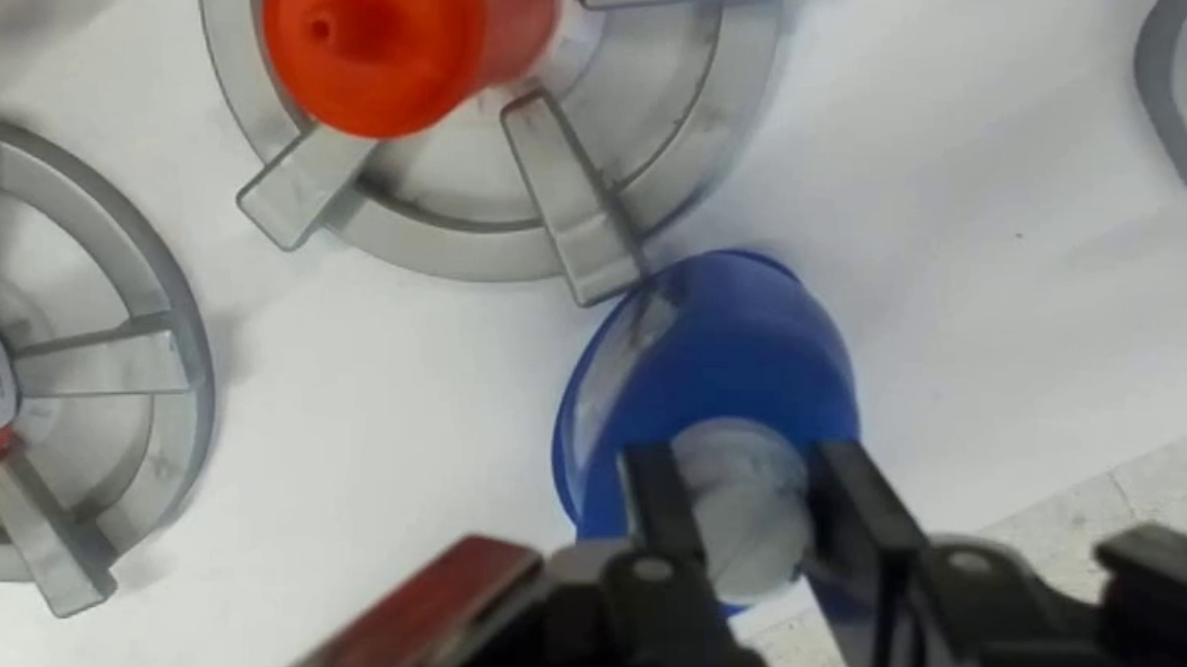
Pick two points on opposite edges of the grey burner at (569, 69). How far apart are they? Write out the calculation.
True size ≈ 12.6 cm
Endpoints: (216, 69), (771, 69)
Size in pixels = 771 - 216 = 555 px
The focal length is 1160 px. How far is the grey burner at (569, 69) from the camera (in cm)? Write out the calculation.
Depth = focal length * true size / size in pixels = 1160 * 12.6 / 555 = 26.3 cm
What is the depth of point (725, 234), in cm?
27.3
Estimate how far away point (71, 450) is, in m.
0.310
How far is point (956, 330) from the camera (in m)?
0.274
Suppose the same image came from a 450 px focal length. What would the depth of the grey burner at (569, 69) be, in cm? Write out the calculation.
Depth = focal length * true size / size in pixels = 450 * 12.6 / 555 = 10.2 cm
